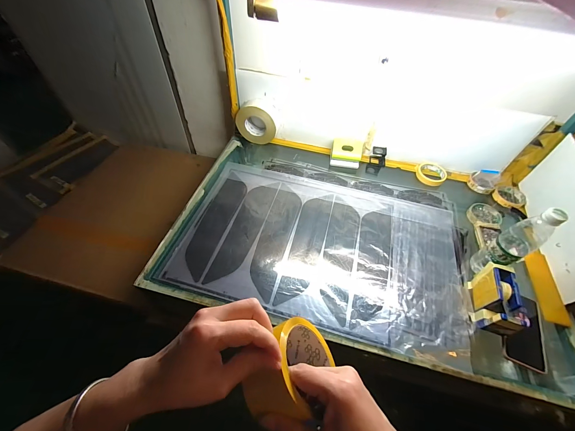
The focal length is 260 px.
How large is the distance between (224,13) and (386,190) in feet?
2.266

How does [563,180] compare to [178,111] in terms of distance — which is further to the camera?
[178,111]

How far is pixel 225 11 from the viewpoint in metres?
0.686

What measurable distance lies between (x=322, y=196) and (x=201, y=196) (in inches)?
14.73

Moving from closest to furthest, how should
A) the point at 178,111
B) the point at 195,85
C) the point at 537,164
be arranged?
the point at 537,164 < the point at 195,85 < the point at 178,111

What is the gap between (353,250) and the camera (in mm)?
672

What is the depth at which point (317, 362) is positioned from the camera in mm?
302

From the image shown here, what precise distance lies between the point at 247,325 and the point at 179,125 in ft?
3.949

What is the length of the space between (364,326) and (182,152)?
1148 millimetres

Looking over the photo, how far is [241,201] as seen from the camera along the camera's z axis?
77.0 cm

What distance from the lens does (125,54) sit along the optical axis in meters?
0.960

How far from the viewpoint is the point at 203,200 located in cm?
77.3

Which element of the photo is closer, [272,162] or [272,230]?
[272,230]

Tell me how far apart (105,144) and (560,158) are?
189.9 centimetres

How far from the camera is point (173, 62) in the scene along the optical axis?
0.926m

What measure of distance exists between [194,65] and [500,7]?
88.9cm

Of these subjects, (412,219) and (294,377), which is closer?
(294,377)

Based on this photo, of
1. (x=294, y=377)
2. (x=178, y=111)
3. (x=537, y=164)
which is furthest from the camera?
(x=178, y=111)

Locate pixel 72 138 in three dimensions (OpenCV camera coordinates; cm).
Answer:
(-114.7, -41.1, 136.1)

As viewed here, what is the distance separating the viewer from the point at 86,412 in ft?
0.690

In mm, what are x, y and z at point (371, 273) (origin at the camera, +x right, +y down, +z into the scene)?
(210, 144, 636)

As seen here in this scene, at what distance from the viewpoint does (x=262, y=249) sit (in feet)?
2.179

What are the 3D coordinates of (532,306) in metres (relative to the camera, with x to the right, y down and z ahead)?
(0.581, 0.216, 0.605)
